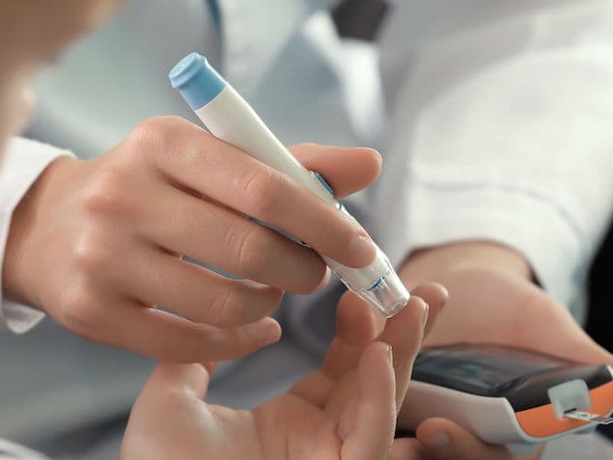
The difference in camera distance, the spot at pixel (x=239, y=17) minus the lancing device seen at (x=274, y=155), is 20.2 cm.
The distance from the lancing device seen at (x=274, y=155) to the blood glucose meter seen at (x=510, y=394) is 12.8 cm.
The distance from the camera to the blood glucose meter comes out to 62.5 cm.
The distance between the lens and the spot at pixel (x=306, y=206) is 57.8 cm.
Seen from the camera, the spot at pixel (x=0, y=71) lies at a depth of 45.5 cm.
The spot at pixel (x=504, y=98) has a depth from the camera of 86.7 cm.
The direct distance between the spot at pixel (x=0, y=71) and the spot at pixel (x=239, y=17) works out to 34.0 cm.
